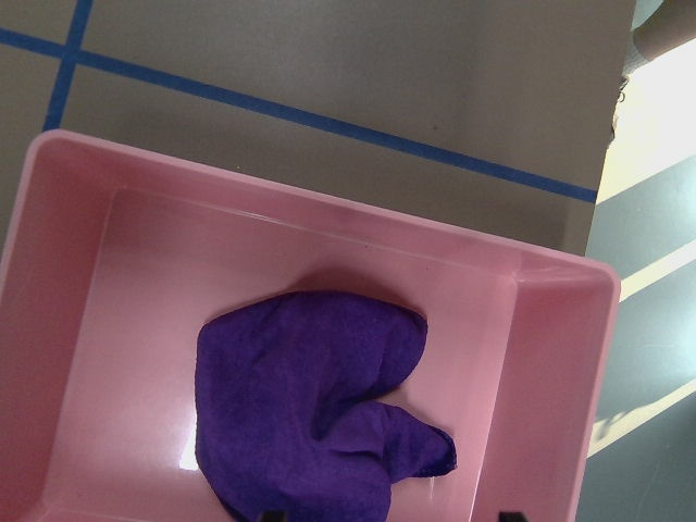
- Find the depth of pixel (x=111, y=64). Give it in centimetres. Say it as you would aloud.
- Thirty-five centimetres
- What is the distance between the camera and pixel (x=384, y=53)? Give it in centimetres. Say it as you would aloud.
- Thirty-eight centimetres
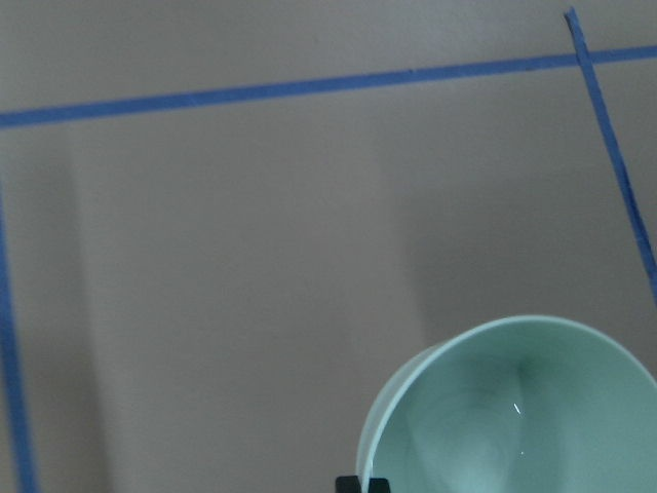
- Find the depth of pixel (x=124, y=330). Give it in centimetres. Say it as you would aloud.
- Twenty-seven centimetres
- What is the distance between the camera and pixel (x=334, y=151)? Give it in centimetres. Say it as you would aloud.
- Thirty-one centimetres
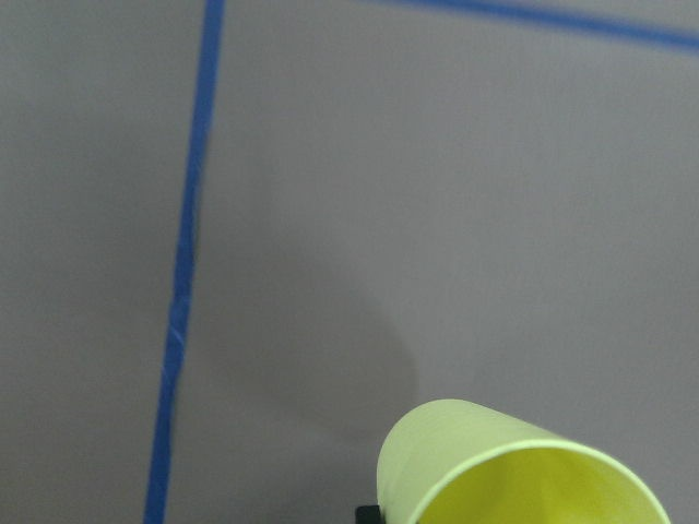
- Find the depth of pixel (x=620, y=325). Give it in centimetres. Say it as you would aloud.
- Twenty-nine centimetres
- What is the distance between the camera and pixel (x=488, y=97)? Give it in centimetres. Say it as you would aloud.
- Thirty centimetres
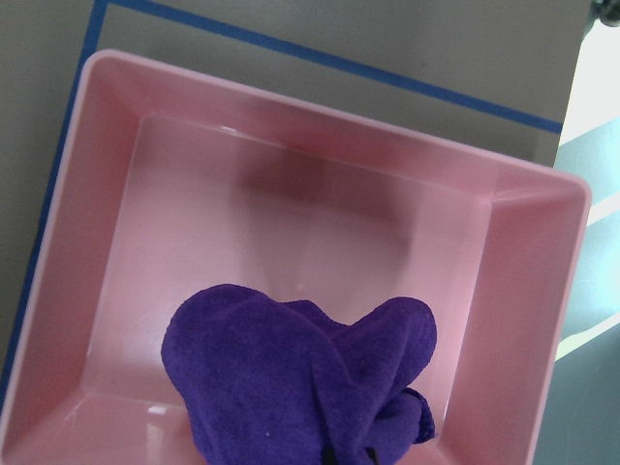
- Find the depth of pixel (x=154, y=289). Give it in centimetres. Say it as you would aloud.
- Thirty-five centimetres
- What is the distance between the camera and pixel (x=525, y=263)? Give it in centimetres. Say it as you would aloud.
- Thirty-four centimetres
